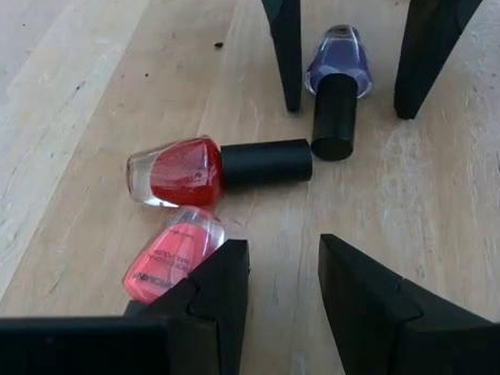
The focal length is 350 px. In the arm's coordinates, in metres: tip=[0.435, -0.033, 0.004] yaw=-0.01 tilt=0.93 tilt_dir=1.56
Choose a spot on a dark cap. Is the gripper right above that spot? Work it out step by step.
Dark cap: at (268, 163)
Spot straight below the gripper: (279, 255)
Error right in the picture ≈ -0.002 m
Error up in the picture ≈ 0.029 m
Picture right, in the arm's axes = (cos(yaw), sin(yaw)) = (cos(-0.01), sin(-0.01)) = (1.000, -0.010)
Picture up, in the arm's axes = (-sin(yaw), cos(yaw)) = (0.010, 1.000)
Move = error right × picture right + error up × picture up = -0.002 × (1.000, -0.010) + 0.029 × (0.010, 1.000) = (-0.002, 0.029) m
Goal = tip + move = (0.435, -0.033) + (-0.002, 0.029) = (0.433, -0.004) m
Distance to move = √((-0.002)² + 0.029²) = 0.029 m
Lined up (within 0.02 m)? 0.029 ≥ 0.02, so no
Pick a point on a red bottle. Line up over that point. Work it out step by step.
Red bottle: at (179, 175)
Spot straight below the gripper: (279, 255)
Error right in the picture ≈ -0.033 m
Error up in the picture ≈ 0.023 m
Picture right, in the arm's axes = (cos(yaw), sin(yaw)) = (cos(-0.01), sin(-0.01)) = (1.000, -0.010)
Picture up, in the arm's axes = (-sin(yaw), cos(yaw)) = (0.010, 1.000)
Move = error right × picture right + error up × picture up = -0.033 × (1.000, -0.010) + 0.023 × (0.010, 1.000) = (-0.033, 0.023) m
Goal = tip + move = (0.435, -0.033) + (-0.033, 0.023) = (0.402, -0.010) m
Distance to move = √((-0.033)² + 0.023²) = 0.040 m
Lined up before the move (within 0.02 m)? 0.040 ≥ 0.02, so no
